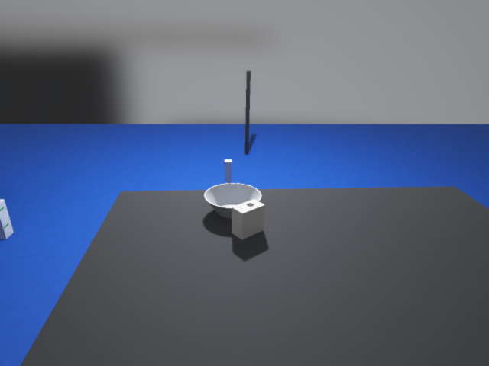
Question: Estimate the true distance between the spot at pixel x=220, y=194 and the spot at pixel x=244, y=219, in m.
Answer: 0.210 meters.

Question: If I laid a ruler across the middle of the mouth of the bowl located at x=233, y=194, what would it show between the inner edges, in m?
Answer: 0.157 meters.

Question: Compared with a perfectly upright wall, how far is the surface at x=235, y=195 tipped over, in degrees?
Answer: 37°.

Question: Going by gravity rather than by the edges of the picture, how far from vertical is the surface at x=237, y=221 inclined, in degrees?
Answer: 0°.

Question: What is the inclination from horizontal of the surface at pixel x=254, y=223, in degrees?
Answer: 90°.

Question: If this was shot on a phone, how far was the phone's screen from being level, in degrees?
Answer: 66°.

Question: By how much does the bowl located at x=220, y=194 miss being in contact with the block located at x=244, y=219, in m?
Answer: 0.011 meters.

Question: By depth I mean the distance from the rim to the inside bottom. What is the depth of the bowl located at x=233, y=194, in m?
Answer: 0.049 meters.

